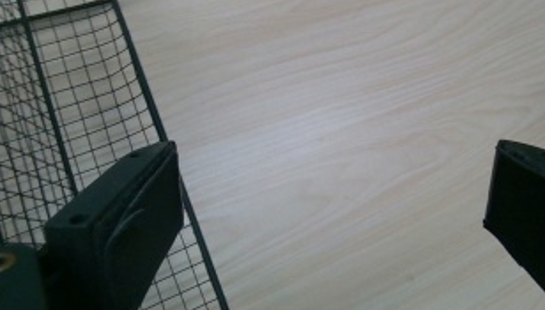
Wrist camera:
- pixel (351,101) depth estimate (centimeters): 36
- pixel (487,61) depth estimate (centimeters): 39
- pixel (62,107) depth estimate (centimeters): 32
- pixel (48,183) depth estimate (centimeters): 31
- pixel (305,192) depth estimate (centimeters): 33
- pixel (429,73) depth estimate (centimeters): 37
